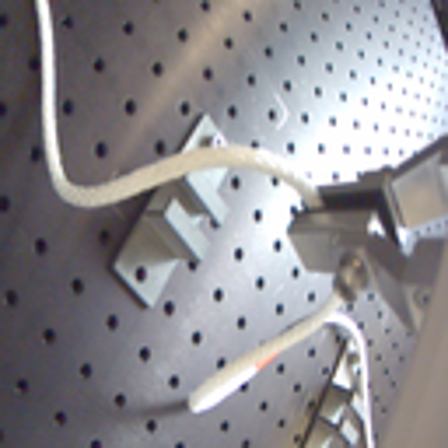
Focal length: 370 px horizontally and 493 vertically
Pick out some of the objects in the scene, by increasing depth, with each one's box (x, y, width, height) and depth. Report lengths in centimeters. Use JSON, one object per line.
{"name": "gray metal bracket", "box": [112, 116, 116, 192], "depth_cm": 18.9}
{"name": "white cable", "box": [326, 312, 48, 136], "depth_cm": 29.2}

